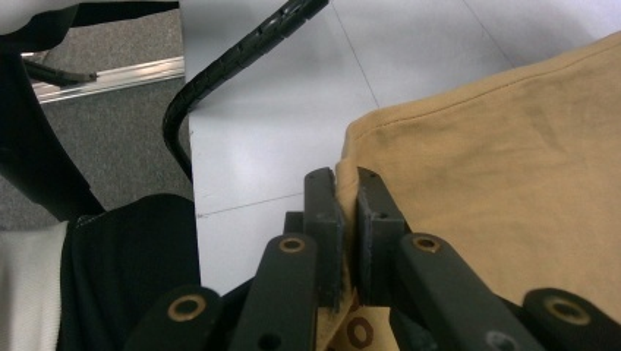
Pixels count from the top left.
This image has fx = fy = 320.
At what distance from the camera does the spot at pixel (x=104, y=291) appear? 208 millimeters
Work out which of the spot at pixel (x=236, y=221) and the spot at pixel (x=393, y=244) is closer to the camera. The spot at pixel (x=393, y=244)
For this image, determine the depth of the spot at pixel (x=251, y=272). 141 millimeters
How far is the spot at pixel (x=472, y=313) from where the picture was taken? 51 millimeters
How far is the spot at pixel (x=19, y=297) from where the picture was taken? 205 millimeters
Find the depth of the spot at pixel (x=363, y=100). 186 millimeters
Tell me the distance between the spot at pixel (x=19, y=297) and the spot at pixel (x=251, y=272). 178 millimeters
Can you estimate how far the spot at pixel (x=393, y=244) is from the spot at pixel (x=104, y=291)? 212 millimeters
